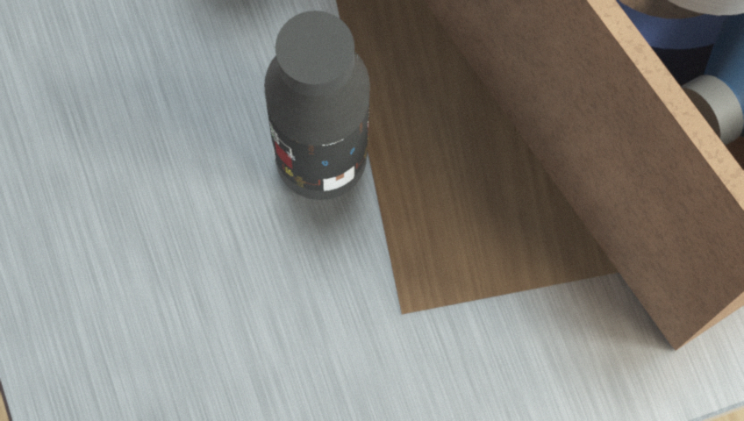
Q: Please report the distance between the lens and the bottle at x=318, y=106. Tell me briefly.
A: The depth is 0.586 metres.
Q: Between the bottle at x=318, y=106 and the surface at x=726, y=118, what's the distance? Tell me briefly.
A: My estimate is 0.164 metres.
Q: What distance is there between the surface at x=445, y=110 and the surface at x=559, y=170? Tell me briefly.
A: Roughly 0.063 metres.
Q: How much distance separates the camera from the surface at x=282, y=132? Tell me briefly.
A: Its depth is about 0.614 metres.
Q: Give the depth of the surface at x=48, y=89 relative to the camera. Tell me briefly.
A: Around 0.704 metres.
Q: Measure the straight-line distance from the surface at x=48, y=89 to the surface at x=571, y=224. Tell me briefly.
A: That's roughly 0.251 metres.
Q: Tell me: the surface at x=445, y=110 or the surface at x=726, y=118, which is nearer the camera? Tell me briefly.
A: Looks like the surface at x=726, y=118.
Q: Let me know whether the surface at x=571, y=224 is farther from the camera than 1 metre. Answer yes or no.
A: No.
